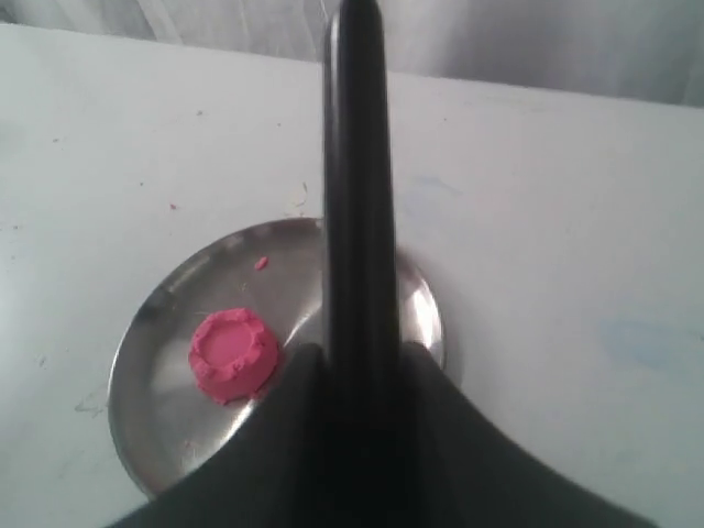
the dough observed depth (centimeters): 40.7
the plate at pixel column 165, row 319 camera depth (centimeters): 45.4
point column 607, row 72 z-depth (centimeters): 59.6
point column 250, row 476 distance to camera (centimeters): 6.7
